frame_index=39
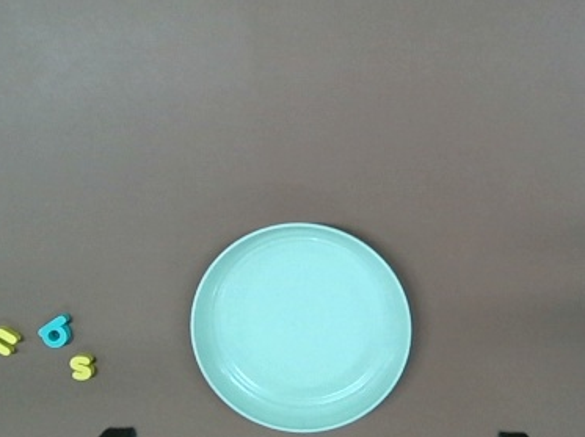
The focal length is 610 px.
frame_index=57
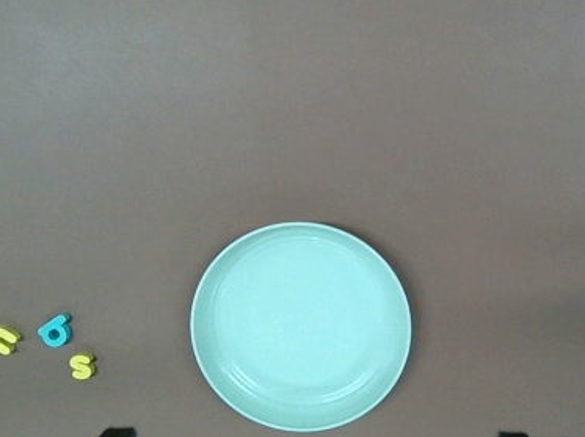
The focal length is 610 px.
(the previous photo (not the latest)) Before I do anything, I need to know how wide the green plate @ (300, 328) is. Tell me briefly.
Maybe 0.200 meters.

